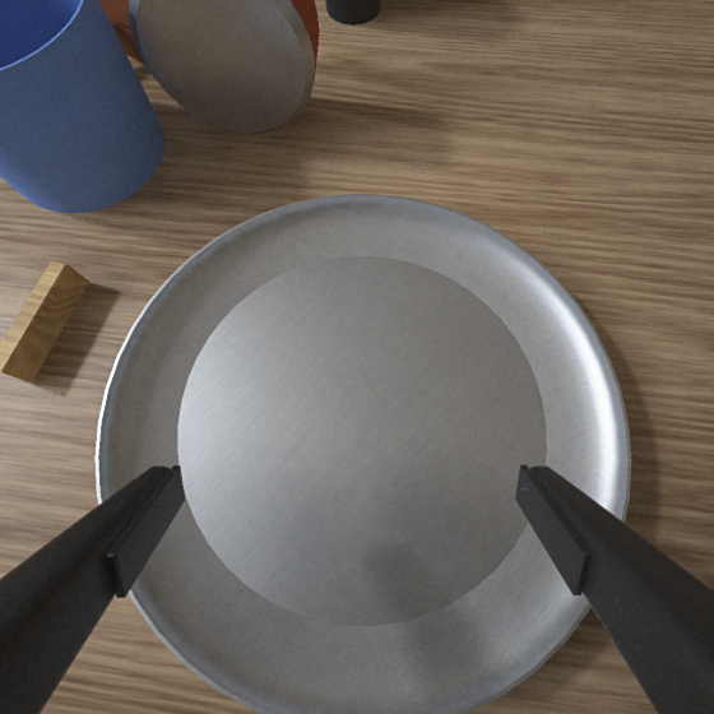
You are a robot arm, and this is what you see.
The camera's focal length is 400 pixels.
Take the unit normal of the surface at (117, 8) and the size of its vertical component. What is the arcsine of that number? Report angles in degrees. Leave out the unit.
90
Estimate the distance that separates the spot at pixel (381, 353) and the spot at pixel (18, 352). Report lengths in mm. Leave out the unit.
160
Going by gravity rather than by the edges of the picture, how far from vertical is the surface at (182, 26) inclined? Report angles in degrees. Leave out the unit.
0
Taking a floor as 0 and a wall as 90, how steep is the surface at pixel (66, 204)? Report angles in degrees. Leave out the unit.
87
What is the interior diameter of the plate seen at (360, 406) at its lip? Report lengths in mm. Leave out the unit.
211
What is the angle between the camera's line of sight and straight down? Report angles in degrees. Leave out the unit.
19
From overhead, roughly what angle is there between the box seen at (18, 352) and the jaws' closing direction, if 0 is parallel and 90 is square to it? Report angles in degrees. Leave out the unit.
74
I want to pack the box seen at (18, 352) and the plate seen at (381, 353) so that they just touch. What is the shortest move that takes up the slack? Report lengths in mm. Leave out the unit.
44
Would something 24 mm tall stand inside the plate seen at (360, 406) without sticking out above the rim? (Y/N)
N
